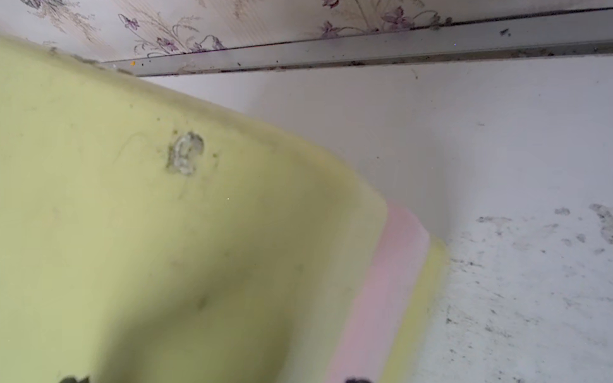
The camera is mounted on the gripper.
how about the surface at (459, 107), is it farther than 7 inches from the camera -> yes
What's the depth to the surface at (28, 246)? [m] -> roughly 0.112 metres
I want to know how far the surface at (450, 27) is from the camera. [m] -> roughly 0.346 metres
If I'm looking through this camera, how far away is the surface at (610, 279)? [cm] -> roughly 26.9 centimetres
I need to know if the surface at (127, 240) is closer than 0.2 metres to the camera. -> yes
